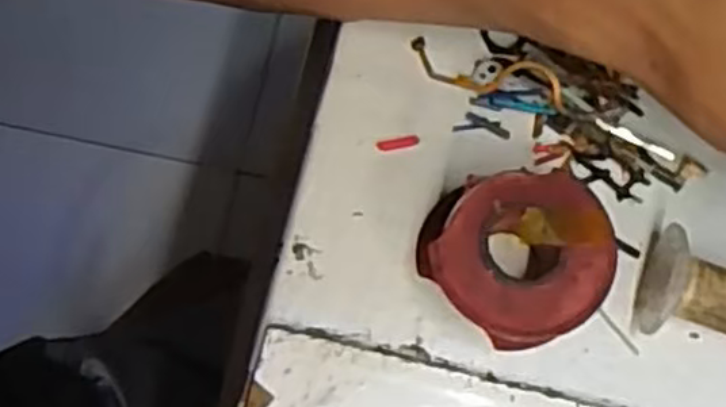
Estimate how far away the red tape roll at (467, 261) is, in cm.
26.4
